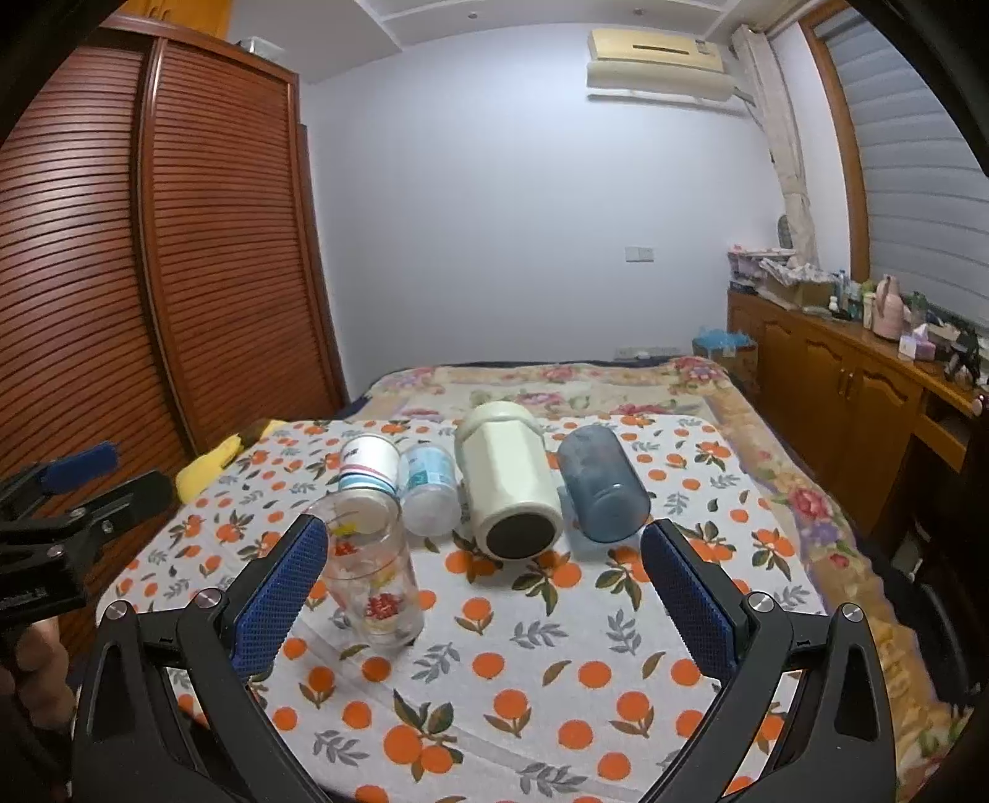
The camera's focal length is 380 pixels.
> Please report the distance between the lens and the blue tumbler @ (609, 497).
I'd estimate 27.8 centimeters.
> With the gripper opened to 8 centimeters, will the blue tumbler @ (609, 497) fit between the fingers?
Yes
